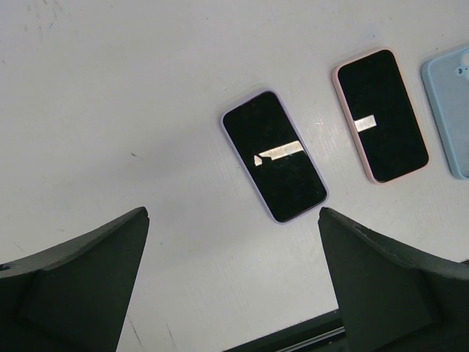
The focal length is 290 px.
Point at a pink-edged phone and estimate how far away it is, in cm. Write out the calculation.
Position in the image: (371, 92)
Edges: (359, 57), (401, 175)
Span in the image = √((401 - 359)² + (175 - 57)²) = 125 px
True span ≈ 14.5 cm
Depth = focal length × true span / span in the image = 290 × 14.5 / 125 = 33.6 cm
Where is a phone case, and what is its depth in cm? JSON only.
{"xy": [445, 73], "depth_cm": 33.7}
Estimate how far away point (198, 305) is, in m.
0.359
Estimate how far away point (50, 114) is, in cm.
33.9
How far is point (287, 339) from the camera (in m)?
0.363
